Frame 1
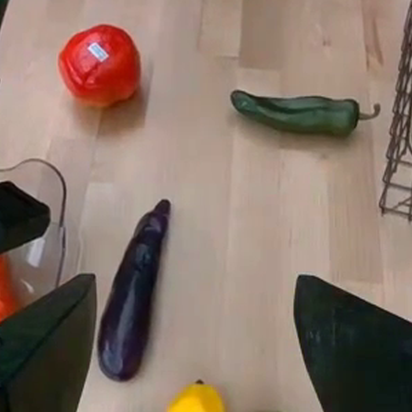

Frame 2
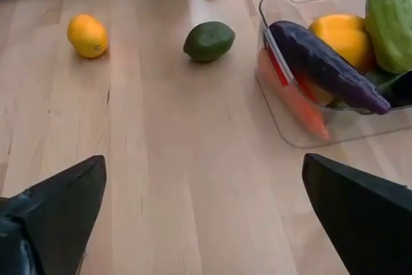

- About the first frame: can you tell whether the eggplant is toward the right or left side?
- left
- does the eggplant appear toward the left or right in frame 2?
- right
